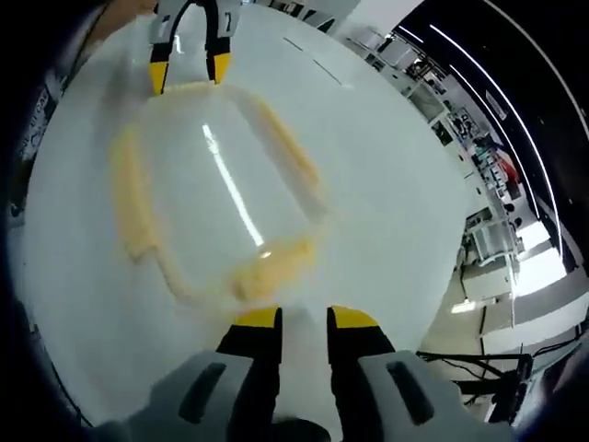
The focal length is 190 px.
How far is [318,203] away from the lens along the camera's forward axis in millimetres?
174

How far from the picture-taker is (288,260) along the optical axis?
140 millimetres

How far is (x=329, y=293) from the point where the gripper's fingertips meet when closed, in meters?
0.019

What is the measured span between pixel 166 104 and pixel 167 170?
0.307 ft

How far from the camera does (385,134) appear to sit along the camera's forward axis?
320mm

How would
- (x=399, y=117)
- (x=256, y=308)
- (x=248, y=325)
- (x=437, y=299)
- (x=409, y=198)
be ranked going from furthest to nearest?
(x=399, y=117) → (x=409, y=198) → (x=437, y=299) → (x=256, y=308) → (x=248, y=325)

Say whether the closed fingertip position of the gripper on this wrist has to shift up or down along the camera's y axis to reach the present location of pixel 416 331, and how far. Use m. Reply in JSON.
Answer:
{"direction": "down", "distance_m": 0.072}

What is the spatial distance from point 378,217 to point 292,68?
310 millimetres

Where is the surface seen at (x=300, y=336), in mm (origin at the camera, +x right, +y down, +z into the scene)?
(-3, 80, 121)

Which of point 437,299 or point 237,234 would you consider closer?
point 237,234

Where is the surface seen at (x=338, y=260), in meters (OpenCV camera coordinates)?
(0.028, 0.031, 0.161)

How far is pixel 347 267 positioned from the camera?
0.162 m

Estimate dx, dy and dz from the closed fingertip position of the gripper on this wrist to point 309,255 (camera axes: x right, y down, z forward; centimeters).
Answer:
(-0.8, -3.1, 2.2)

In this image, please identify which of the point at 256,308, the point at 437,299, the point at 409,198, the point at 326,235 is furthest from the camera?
the point at 409,198

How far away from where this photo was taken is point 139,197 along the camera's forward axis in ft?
0.331

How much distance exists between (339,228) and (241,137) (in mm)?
124

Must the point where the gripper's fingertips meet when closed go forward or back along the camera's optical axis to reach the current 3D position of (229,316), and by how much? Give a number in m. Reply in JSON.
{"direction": "back", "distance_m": 0.021}

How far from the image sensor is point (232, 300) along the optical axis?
0.364ft

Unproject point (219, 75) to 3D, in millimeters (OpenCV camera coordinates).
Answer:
(-99, -171, 159)

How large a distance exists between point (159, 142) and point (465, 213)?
0.689 metres

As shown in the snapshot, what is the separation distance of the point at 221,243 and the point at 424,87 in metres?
2.363

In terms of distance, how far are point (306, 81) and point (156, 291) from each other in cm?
35.6

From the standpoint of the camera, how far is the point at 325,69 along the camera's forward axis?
352 mm

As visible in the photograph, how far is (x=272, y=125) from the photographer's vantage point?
0.187 metres

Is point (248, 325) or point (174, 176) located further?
point (174, 176)

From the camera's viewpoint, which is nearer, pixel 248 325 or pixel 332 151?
pixel 248 325

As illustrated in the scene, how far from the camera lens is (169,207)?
11.1 cm
